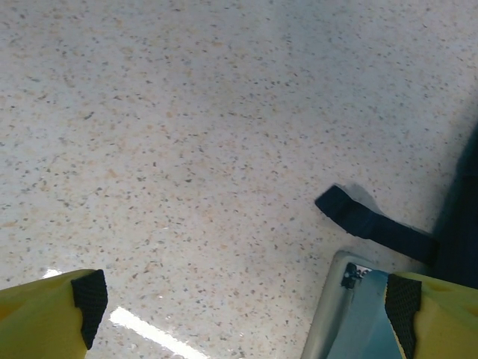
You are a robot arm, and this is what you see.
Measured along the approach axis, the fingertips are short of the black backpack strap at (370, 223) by 12.6 cm.
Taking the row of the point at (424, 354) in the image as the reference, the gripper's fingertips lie above it.
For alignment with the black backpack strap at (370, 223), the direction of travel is right.
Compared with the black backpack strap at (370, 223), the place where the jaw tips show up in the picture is lower.
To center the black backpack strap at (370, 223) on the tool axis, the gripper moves 10.2 cm to the right and 6.5 cm down.
